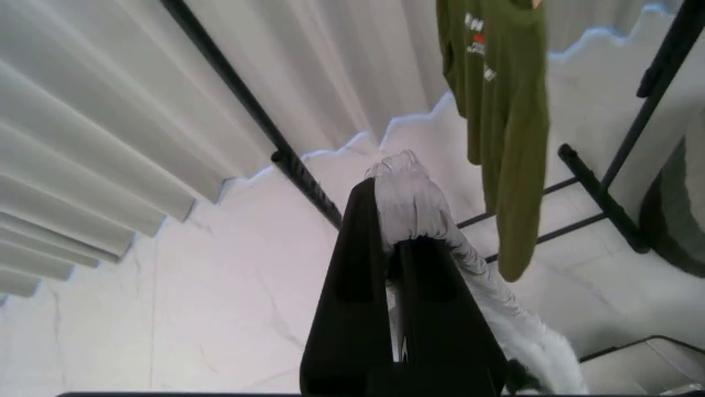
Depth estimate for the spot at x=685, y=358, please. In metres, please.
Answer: 0.710 metres.
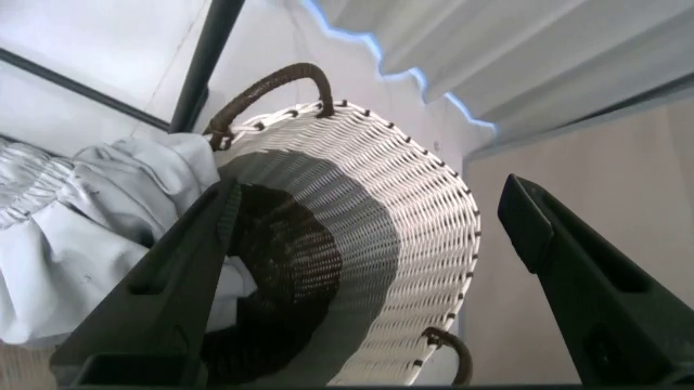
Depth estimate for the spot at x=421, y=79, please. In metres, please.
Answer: 1.171 metres.
